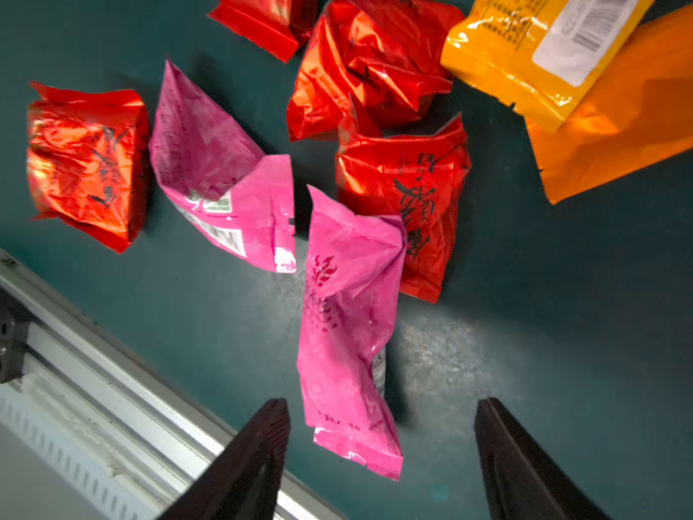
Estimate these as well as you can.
[request] Would a person carrying the red tea bag at (89,131) over to the pink sachet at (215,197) have to move it toward the right or the left side of the photo?
[reply] Right.
[request] After the gripper moves 10 centimeters in its pointing direction, are the fingertips short of the point level with the pink sachet? Yes or no?
[reply] No.
